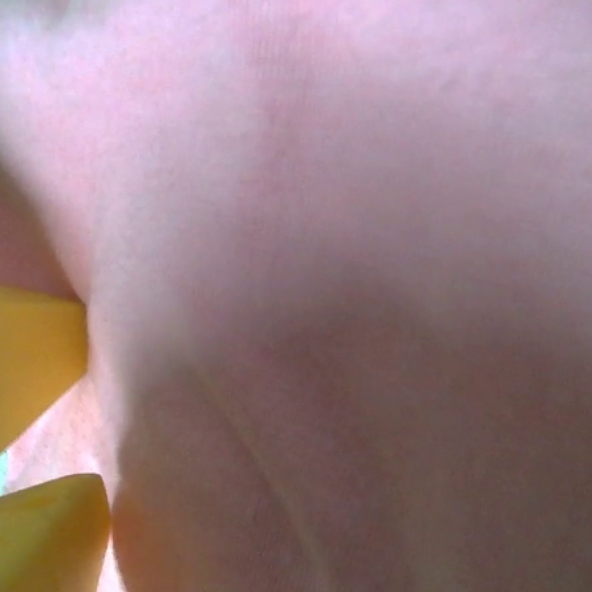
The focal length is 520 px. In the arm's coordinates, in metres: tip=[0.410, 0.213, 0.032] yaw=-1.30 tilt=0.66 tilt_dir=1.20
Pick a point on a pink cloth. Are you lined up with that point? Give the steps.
Pink cloth: at (368, 226)
Where the gripper would land if it went straight down: (289, 490)
Error right in the picture ≈ 0.012 m
Error up in the picture ≈ 0.048 m
Picture right, in the arm's axes = (cos(yaw), sin(yaw)) = (cos(-1.30), sin(-1.30)) = (0.267, -0.964)
Picture up, in the arm's axes = (-sin(yaw), cos(yaw)) = (0.964, 0.267)
Move = error right × picture right + error up × picture up = 0.012 × (0.267, -0.964) + 0.048 × (0.964, 0.267) = (0.049, 0.001) m
Target = tip + move = (0.410, 0.213) + (0.049, 0.001) = (0.459, 0.214) m
Length of the move = √(0.049² + 0.001²) = 0.049 m
Lined up (within 0.02 m)? 0.049 ≥ 0.02, so no
